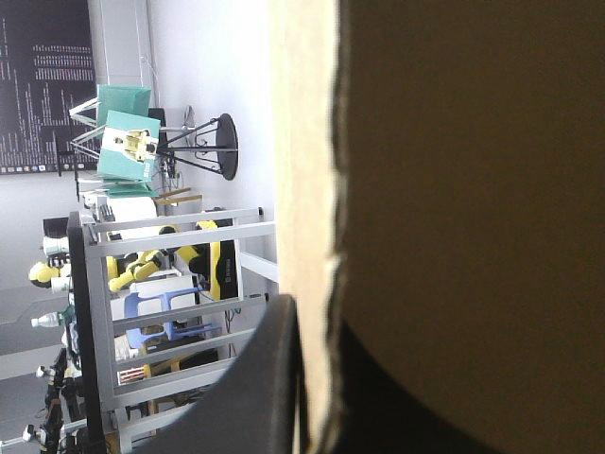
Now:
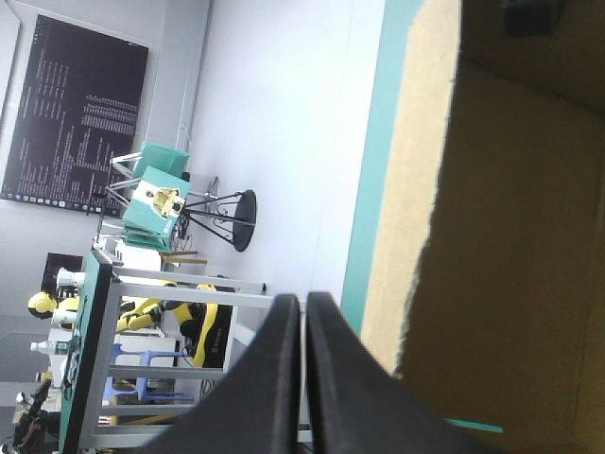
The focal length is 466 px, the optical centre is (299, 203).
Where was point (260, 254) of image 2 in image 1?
[250, 178]
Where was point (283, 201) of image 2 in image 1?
[261, 120]
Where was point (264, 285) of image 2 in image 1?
[260, 209]
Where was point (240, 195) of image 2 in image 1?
[216, 121]
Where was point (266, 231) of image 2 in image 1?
[251, 154]
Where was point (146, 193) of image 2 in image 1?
[115, 140]
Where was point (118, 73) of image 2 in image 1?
[58, 14]
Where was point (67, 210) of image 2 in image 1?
[49, 173]
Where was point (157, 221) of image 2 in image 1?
[134, 167]
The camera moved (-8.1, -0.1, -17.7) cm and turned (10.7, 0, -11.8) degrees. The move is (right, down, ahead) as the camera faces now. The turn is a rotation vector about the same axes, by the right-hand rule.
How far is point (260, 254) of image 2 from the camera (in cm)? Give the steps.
Match in image 1: (250, 178)
Lens distortion: small
Without the rotation = (250, 178) rotated by (-10.7, 0, 11.8) degrees = (247, 255)
Disparity in x = 247 - 260 = -13 px
Pixels from centre = 247 - 299 = -52 px
Depth = (focal length * move right - pixels from centre * move ahead) / disparity = (466 * (-8.1) - (-52) * (-17.7)) / (-13) = (-3774.6 - 920.4) / (-13) = -4695 / (-13) = 361.2 cm
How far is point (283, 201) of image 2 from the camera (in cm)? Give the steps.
Match in image 1: (261, 120)
Lens distortion: small
Without the rotation = (261, 120) rotated by (-10.7, 0, 11.8) degrees = (270, 201)
Disparity in x = 270 - 283 = -13 px
Pixels from centre = 270 - 299 = -29 px
Depth = (focal length * move right - pixels from centre * move ahead) / disparity = (466 * (-8.1) - (-29) * (-17.7)) / (-13) = (-3774.6 - 513.3) / (-13) = -4287.9 / (-13) = 329.8 cm
